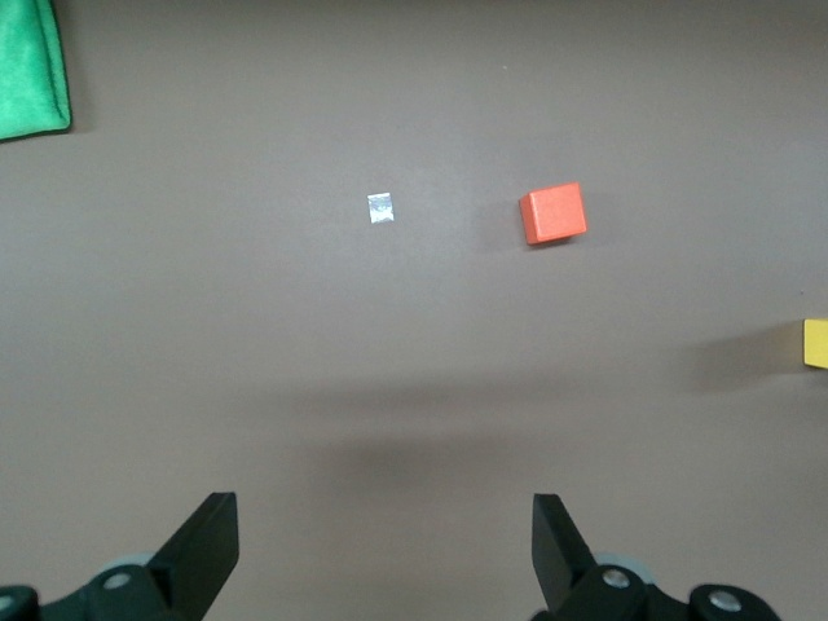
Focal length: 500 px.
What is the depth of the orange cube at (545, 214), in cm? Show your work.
True size: about 5.8 cm
Edge pixels: (522, 219), (582, 207)
Size in pixels = sqrt((582 - 522)^2 + (219 - 207)^2) = 61 px
Distance from the camera = focal length * true size / size in pixels = 500 * 5.8 / 61 = 47.5 cm
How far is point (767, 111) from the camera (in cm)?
52.4
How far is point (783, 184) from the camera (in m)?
0.53
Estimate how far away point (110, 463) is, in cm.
55.1
